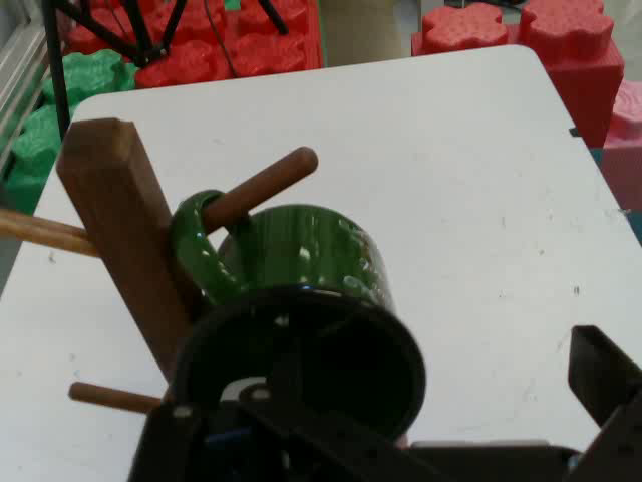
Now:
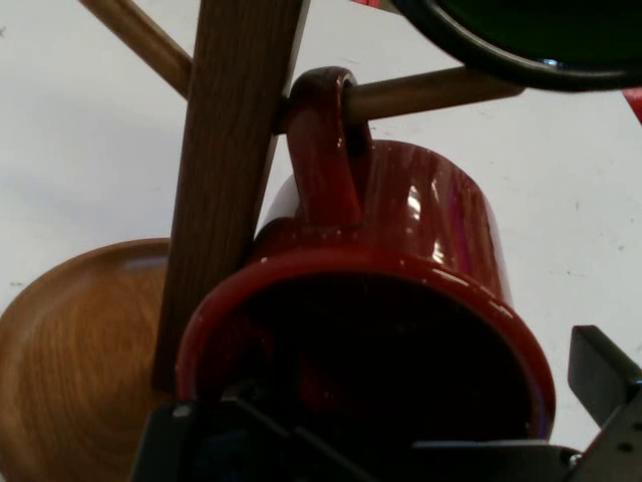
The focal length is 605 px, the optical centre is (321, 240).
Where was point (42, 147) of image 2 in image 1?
[117, 352]
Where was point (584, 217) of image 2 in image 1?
[510, 232]
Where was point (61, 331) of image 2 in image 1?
out of view
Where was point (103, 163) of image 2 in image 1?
hidden
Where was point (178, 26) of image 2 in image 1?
[165, 182]
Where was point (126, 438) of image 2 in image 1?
out of view
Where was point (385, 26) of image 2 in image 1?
[322, 88]
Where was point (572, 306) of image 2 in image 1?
[504, 329]
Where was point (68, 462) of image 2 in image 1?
out of view
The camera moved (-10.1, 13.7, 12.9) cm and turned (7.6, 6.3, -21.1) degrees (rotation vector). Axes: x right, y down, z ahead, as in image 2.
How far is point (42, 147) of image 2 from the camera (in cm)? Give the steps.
Match in image 1: (117, 352)
Lens distortion: small
With the camera's turn undone = (117, 352) rotated by (-7.6, -6.3, 21.1) degrees = (-10, 342)
Disparity in y = 342 - 147 = 195 px
Pixels from centre = 342 - 240 = 102 px
Depth = (focal length * move down - pixels from centre * move ahead) / disparity = (605 * 13.7 - 102 * 12.9) / 195 = (8288.5 - 1315.8) / 195 = 6972.7 / 195 = 35.8 cm
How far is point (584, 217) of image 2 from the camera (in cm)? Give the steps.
Match in image 1: (510, 232)
Lens distortion: small
With the camera's turn undone = (510, 232) rotated by (-7.6, -6.3, 21.1) degrees = (418, 366)
Disparity in x = 418 - 584 = -166 px
Pixels from centre = 418 - 321 = 97 px
Depth = (focal length * move right - pixels from centre * move ahead) / disparity = (605 * (-10.1) - 97 * 12.9) / (-166) = (-6110.5 - 1251.3) / (-166) = -7361.8 / (-166) = 44.3 cm
